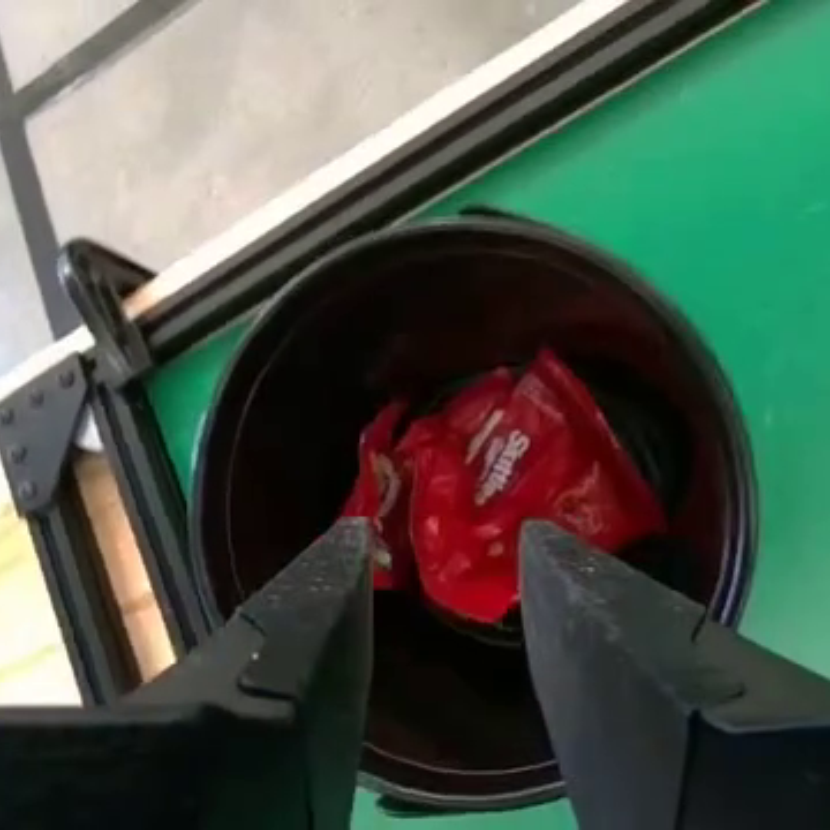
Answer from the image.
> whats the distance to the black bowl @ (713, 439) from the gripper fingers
Estimated at 10.0 centimetres.
